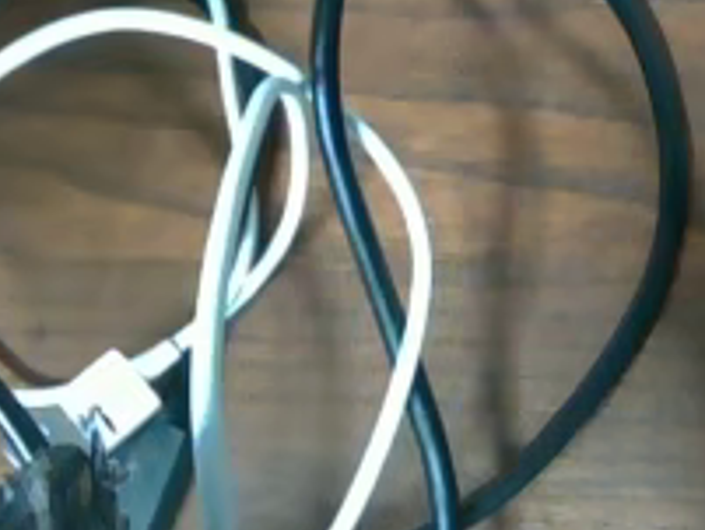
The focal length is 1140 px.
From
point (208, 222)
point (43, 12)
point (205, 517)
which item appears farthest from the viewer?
point (43, 12)

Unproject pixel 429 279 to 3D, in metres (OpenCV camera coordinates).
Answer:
(0.015, 0.002, 0.212)

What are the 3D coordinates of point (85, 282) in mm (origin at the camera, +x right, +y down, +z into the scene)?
(-55, 3, 246)

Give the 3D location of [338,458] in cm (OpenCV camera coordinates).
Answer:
(-0.2, 3.4, 21.1)

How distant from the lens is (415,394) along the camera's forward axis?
19.1 centimetres

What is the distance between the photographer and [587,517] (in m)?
0.189

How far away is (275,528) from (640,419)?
69 millimetres

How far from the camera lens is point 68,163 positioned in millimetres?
257

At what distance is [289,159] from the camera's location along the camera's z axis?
23.3 centimetres

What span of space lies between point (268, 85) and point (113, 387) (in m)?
0.067

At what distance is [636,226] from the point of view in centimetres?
19.8

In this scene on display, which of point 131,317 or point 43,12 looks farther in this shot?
point 43,12

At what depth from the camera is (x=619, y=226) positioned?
7.87 inches

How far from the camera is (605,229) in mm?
201

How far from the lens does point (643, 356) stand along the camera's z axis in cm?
19.2

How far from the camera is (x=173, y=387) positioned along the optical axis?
219 mm

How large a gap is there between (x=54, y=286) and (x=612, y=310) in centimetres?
12.0

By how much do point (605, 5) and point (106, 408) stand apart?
0.392 ft

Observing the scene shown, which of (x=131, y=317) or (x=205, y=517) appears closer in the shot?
(x=205, y=517)

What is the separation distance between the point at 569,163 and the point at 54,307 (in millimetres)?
113

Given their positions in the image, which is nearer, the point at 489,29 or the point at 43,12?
the point at 489,29

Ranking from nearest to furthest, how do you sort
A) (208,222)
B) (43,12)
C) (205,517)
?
(205,517)
(208,222)
(43,12)
